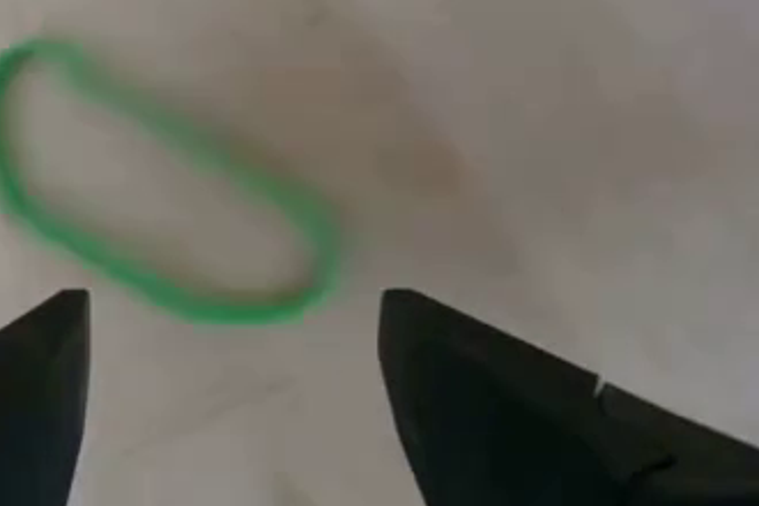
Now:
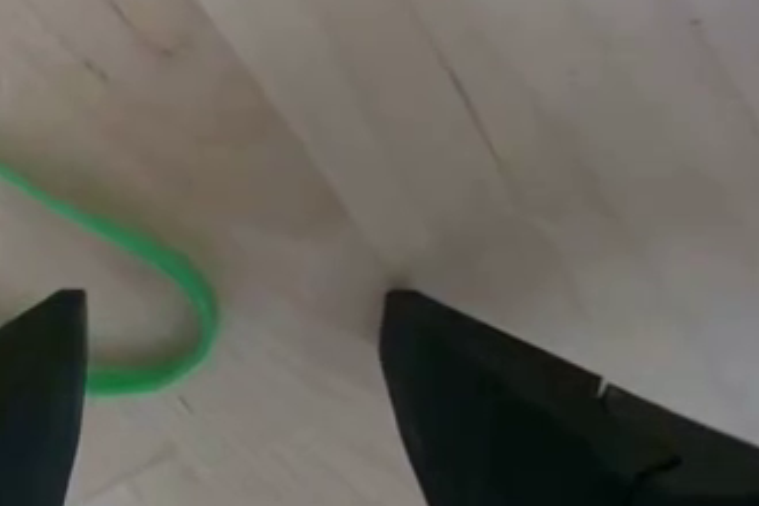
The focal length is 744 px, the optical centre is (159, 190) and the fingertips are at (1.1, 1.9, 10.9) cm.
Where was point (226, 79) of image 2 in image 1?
[358, 43]
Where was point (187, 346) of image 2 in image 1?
[304, 284]
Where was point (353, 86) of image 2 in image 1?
[473, 51]
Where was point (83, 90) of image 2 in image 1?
[230, 53]
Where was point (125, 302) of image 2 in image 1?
[252, 242]
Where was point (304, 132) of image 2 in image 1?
[426, 93]
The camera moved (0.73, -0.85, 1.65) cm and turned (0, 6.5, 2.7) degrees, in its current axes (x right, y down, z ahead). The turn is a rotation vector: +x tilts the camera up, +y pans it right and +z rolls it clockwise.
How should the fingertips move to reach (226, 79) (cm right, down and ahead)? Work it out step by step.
Same point in image 1: (358, 43)
Lens distortion: small
Corrected for the turn = (358, 43) rotated by (0, -6.5, -2.7) degrees = (263, 39)
Disparity in y = 39 - 79 = -40 px
Pixels from centre = 39 - 190 = -151 px
Depth = (focal length × move down - pixels from centre × move ahead) / disparity = (744 × (-0.85) - (-151) × 1.65) / (-40) = (-632.4 - (-249.15)) / (-40) = -383.25 / (-40) = 9.6 cm
Right of the camera = (x - centre x) × depth / focal length = (226 - 159) × 9.6 / 744 = 0.9 cm
Down from the camera = (y - centre y) × depth / focal length = (79 - 190) × 9.6 / 744 = -1.4 cm
Offset = (right, down, depth) - fingertips = (0.9, -1.4, 9.6) - (1.1, 1.9, 10.9) = (-0.2, -3.3, -1.3) cm
If I closed now, would that point be between the fingertips? no
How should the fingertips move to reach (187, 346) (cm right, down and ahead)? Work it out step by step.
Same point in image 1: (304, 284)
Lens distortion: small
Corrected for the turn = (304, 284) rotated by (0, -6.5, -2.7) degrees = (222, 278)
Disparity in y = 278 - 346 = -68 px
Pixels from centre = 278 - 190 = 88 px
Depth = (focal length × move down - pixels from centre × move ahead) / disparity = (744 × (-0.85) - 88 × 1.65) / (-68) = (-632.4 - 145.2) / (-68) = -777.6 / (-68) = 11.4 cm
Right of the camera = (x - centre x) × depth / focal length = (187 - 159) × 11.4 / 744 = 0.4 cm
Down from the camera = (y - centre y) × depth / focal length = (346 - 190) × 11.4 / 744 = 2.4 cm
Offset = (right, down, depth) - fingertips = (0.4, 2.4, 11.4) - (1.1, 1.9, 10.9) = (-0.7, 0.5, 0.5) cm
If I closed now, would that point be between the fingertips? yes
